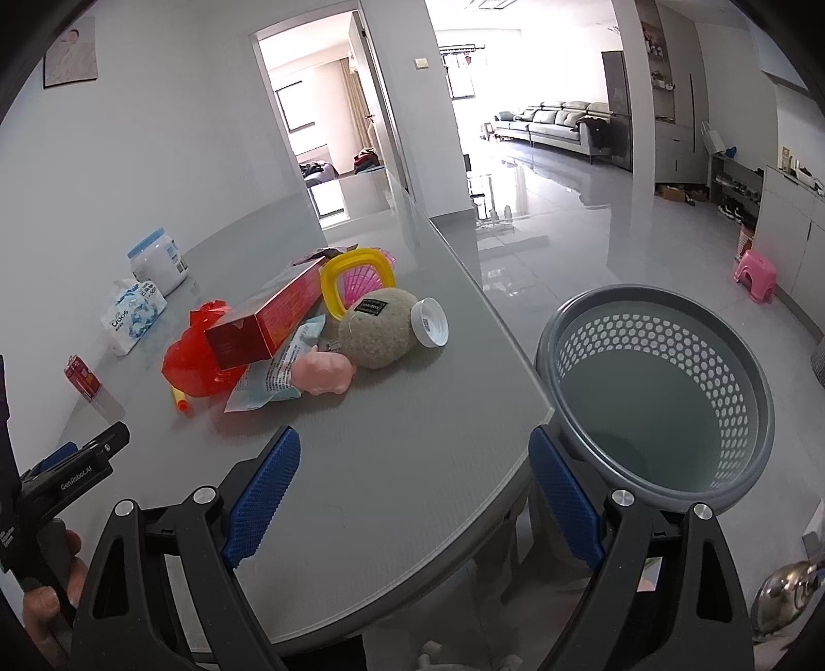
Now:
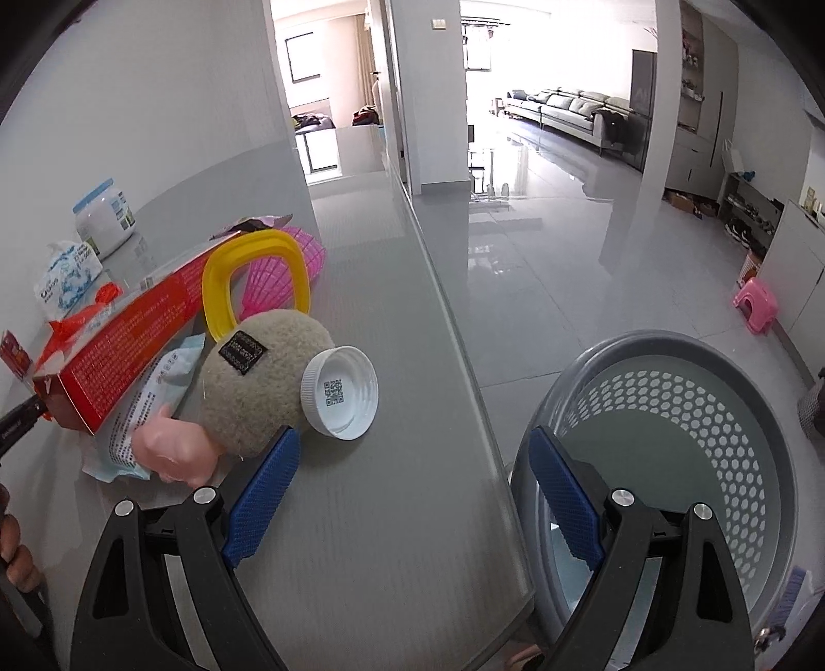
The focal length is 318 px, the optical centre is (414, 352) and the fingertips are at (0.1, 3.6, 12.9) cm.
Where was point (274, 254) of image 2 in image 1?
[365, 264]
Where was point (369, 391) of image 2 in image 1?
[442, 326]
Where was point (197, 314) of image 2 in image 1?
[313, 305]
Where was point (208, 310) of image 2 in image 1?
[326, 298]
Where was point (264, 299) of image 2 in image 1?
[361, 292]
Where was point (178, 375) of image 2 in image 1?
[311, 338]
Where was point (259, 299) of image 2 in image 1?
[358, 292]
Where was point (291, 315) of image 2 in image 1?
[391, 289]
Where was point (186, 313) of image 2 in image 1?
[309, 302]
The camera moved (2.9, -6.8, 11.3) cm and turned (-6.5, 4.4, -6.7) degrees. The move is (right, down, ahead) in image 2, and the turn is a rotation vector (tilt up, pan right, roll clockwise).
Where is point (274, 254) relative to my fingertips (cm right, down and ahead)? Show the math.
Same point in image 1: (365, 264)
Lens distortion: too large to triangulate
Depth ≈ 17.1 cm
Right of the camera ≈ -8.4 cm
Down from the camera ≈ -5.9 cm
From the fingertips = (right, down, depth) − fingertips = (-8.4, -5.9, 17.1) − (0.1, 3.6, 12.9) = (-8.5, -9.5, 4.2) cm
If I closed now, would that point be between the fingertips? no
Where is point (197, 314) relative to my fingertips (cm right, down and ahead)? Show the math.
Same point in image 1: (313, 305)
Lens distortion: too large to triangulate
Depth ≈ 17.7 cm
Right of the camera ≈ -14.6 cm
Down from the camera ≈ -2.5 cm
From the fingertips = (right, down, depth) − fingertips = (-14.6, -2.5, 17.7) − (0.1, 3.6, 12.9) = (-14.7, -6.1, 4.8) cm
If I closed now, would that point be between the fingertips? no
